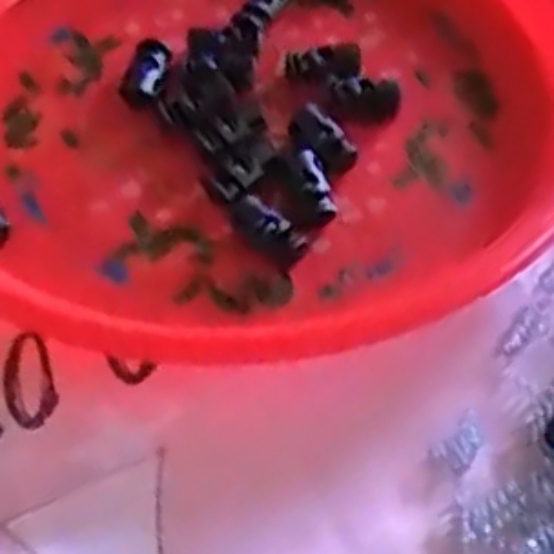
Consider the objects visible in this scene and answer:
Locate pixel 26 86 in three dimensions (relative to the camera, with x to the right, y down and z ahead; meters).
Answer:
(-0.087, -0.066, 0.398)

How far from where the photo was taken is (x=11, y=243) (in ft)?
1.176

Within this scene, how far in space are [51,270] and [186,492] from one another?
0.280 feet

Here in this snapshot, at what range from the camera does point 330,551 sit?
0.301 meters

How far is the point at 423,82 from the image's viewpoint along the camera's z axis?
0.394 metres

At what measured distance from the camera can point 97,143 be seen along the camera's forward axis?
1.260 ft

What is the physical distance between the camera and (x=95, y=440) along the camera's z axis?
32.5 centimetres

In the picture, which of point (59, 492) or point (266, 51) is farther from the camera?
point (266, 51)

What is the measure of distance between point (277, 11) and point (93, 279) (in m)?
0.131

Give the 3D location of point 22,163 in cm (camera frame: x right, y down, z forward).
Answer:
(-8.5, -3.8, 38.2)

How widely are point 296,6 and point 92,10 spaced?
0.074 m

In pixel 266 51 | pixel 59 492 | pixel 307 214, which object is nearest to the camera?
pixel 59 492

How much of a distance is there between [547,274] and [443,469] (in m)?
0.075

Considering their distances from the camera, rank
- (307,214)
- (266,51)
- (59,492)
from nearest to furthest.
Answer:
(59,492) < (307,214) < (266,51)

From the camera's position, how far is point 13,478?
317mm

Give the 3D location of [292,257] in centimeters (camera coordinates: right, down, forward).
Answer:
(0.5, -0.6, 35.6)

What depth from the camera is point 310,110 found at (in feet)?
1.221

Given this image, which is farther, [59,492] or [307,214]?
[307,214]

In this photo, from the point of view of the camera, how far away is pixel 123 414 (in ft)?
1.080

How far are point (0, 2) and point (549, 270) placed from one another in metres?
0.220

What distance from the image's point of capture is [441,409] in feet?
1.068

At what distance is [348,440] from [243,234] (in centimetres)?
7.8
